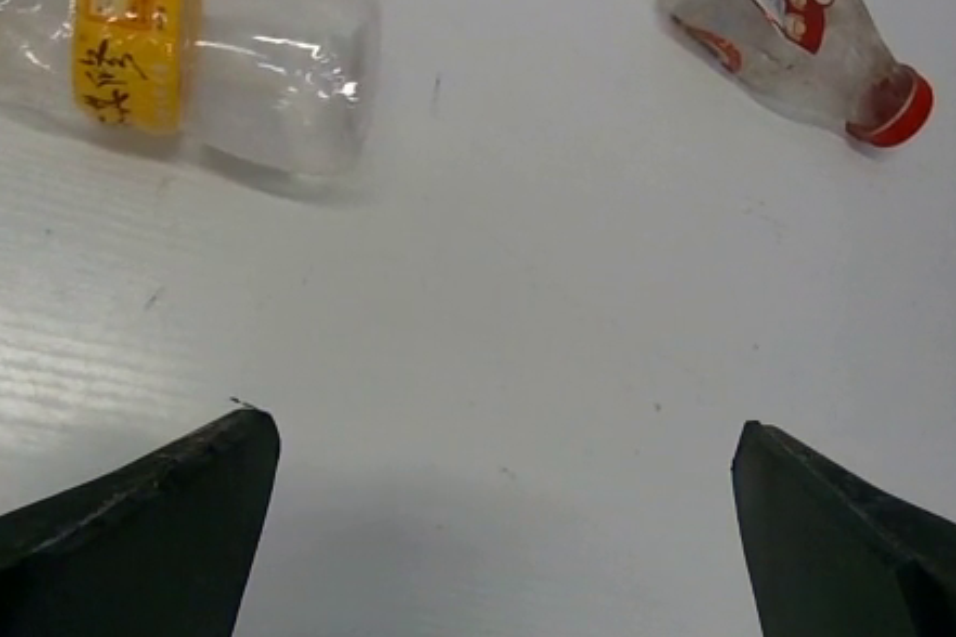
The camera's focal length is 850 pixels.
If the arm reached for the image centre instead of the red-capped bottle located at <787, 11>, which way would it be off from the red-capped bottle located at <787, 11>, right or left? left
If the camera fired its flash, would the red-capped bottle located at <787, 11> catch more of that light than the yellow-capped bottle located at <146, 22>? no
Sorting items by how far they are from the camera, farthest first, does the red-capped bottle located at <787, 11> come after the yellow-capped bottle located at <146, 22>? no
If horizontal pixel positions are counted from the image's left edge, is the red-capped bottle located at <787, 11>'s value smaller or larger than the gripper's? larger
